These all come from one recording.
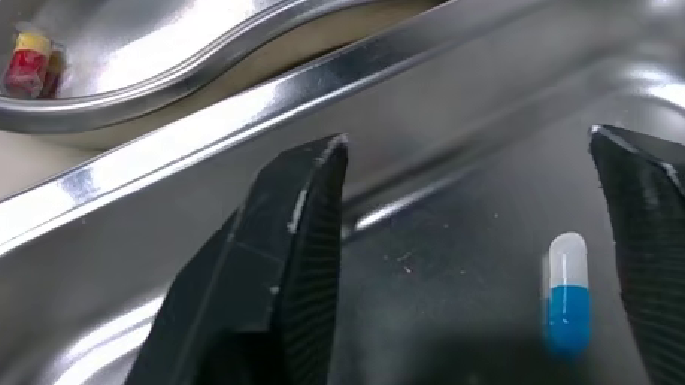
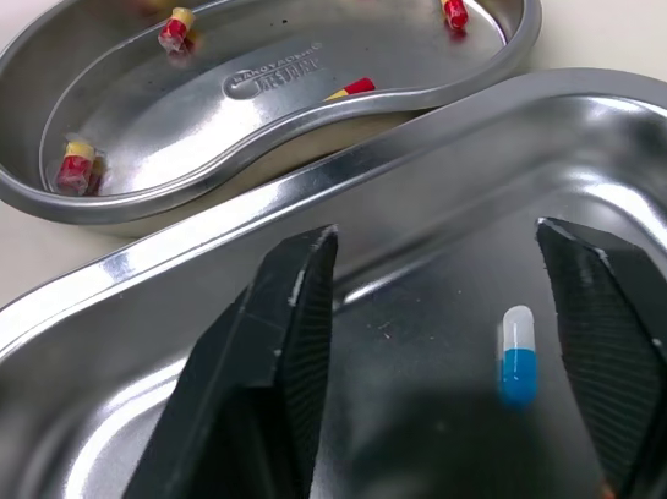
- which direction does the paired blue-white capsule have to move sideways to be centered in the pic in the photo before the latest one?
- Left.
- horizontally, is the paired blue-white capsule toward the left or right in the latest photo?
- Right.
